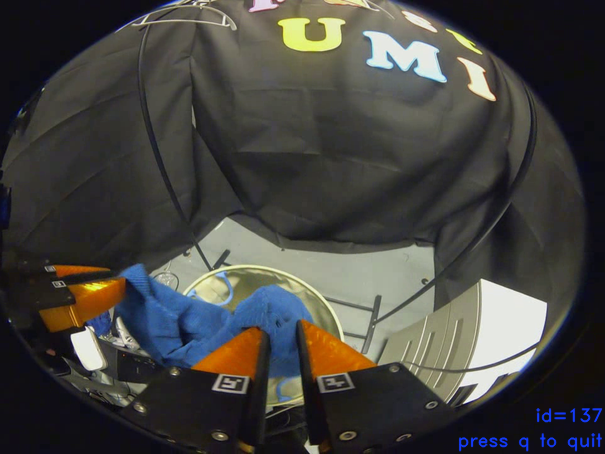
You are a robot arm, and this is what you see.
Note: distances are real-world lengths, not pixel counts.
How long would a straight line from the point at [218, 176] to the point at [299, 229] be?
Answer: They're about 526 millimeters apart.
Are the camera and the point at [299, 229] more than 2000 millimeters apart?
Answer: No.
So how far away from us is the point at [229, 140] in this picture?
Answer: Estimated at 740 millimeters.
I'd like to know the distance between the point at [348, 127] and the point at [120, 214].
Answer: Roughly 968 millimeters.
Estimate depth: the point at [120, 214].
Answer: The depth is 557 millimeters.
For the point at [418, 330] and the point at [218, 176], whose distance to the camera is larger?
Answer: The point at [218, 176] is more distant.
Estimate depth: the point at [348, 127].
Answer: 660 millimeters, roughly.
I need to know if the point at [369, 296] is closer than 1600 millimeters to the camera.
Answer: Yes.
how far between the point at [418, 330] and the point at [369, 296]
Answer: Looks like 399 millimeters.
